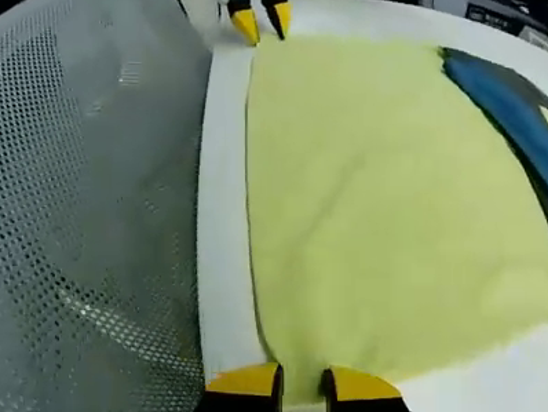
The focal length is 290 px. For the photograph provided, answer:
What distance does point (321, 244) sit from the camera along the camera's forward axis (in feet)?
0.491

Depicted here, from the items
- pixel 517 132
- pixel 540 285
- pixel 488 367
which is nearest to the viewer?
pixel 488 367

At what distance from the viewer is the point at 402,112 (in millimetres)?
220

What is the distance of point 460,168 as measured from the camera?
0.596ft

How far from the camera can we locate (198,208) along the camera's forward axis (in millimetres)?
169

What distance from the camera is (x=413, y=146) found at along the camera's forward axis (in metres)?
0.195

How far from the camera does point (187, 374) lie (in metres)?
0.123

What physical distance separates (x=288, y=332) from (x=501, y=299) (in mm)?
123

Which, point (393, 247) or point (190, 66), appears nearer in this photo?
point (393, 247)

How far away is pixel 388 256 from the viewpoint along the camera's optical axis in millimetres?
143

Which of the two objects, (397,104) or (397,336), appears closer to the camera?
(397,336)

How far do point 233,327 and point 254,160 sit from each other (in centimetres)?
10.6

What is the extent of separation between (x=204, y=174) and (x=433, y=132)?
6.98 inches

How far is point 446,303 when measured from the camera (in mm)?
125

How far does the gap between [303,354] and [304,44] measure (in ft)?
1.053

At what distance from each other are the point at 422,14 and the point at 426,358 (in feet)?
2.102

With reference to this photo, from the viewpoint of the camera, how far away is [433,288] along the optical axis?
131 mm

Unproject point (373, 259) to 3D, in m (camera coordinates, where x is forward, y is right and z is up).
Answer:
(0.143, 0.052, -0.028)

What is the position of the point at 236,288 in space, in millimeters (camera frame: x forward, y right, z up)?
(138, -19, -40)

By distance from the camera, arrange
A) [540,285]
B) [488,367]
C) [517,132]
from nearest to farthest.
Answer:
1. [488,367]
2. [540,285]
3. [517,132]

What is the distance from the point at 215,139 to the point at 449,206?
0.167m

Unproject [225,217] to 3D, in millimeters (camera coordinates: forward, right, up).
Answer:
(164, -28, -6)

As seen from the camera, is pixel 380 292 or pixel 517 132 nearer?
pixel 380 292
